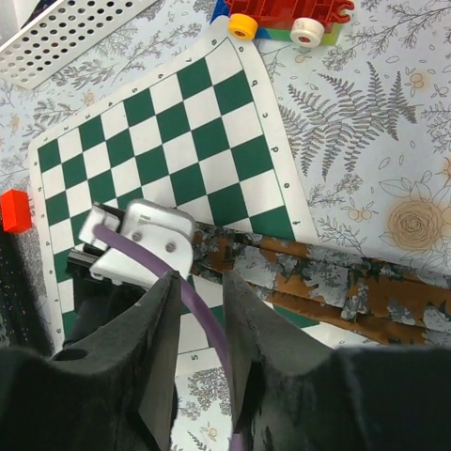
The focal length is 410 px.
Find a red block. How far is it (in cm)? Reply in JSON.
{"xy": [15, 207], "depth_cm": 52.0}
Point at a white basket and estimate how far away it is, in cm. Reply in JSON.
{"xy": [25, 54], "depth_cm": 49.2}
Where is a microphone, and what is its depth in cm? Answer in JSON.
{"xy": [25, 334], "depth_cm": 47.4}
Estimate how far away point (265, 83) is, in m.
0.402
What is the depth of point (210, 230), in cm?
40.6
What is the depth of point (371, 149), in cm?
35.1
